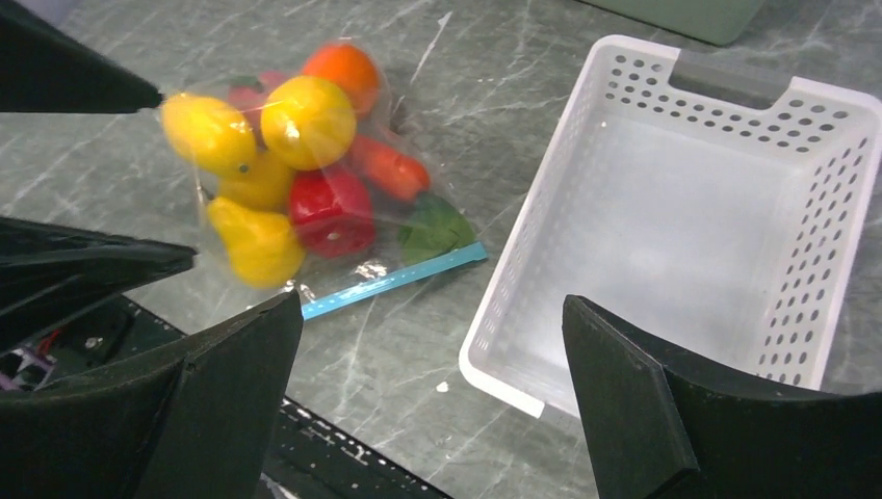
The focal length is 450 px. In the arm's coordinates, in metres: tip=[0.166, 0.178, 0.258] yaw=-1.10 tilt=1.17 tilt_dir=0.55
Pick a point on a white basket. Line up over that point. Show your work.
White basket: pixel (690, 220)
Going straight down, the gripper lands at: (497, 352)
Offset right in the image ≈ 0.169 m
Offset up in the image ≈ 0.110 m
Image right, in the arm's axes = (cos(yaw), sin(yaw)) = (cos(-1.10), sin(-1.10)) = (0.454, -0.891)
Image up, in the arm's axes = (-sin(yaw), cos(yaw)) = (0.891, 0.454)
Move = offset right × image right + offset up × image up = 0.169 × (0.454, -0.891) + 0.110 × (0.891, 0.454) = (0.175, -0.101) m
Target = tip + move = (0.166, 0.178) + (0.175, -0.101) = (0.341, 0.077) m
Distance to move = √(0.175² + (-0.101)²) = 0.202 m
Already lined up (within 0.02 m)? 0.202 ≥ 0.02, so no
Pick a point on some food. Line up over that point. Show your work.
Food: pixel (329, 208)
Going straight down, the gripper lands at: (497, 352)
Offset right in the image ≈ -0.128 m
Offset up in the image ≈ 0.112 m
Image right, in the arm's axes = (cos(yaw), sin(yaw)) = (cos(-1.10), sin(-1.10)) = (0.454, -0.891)
Image up, in the arm's axes = (-sin(yaw), cos(yaw)) = (0.891, 0.454)
Move = offset right × image right + offset up × image up = -0.128 × (0.454, -0.891) + 0.112 × (0.891, 0.454) = (0.042, 0.165) m
Target = tip + move = (0.166, 0.178) + (0.042, 0.165) = (0.208, 0.343) m
Distance to move = √(0.042² + 0.165²) = 0.170 m
Already lined up (within 0.02 m)? 0.170 ≥ 0.02, so no
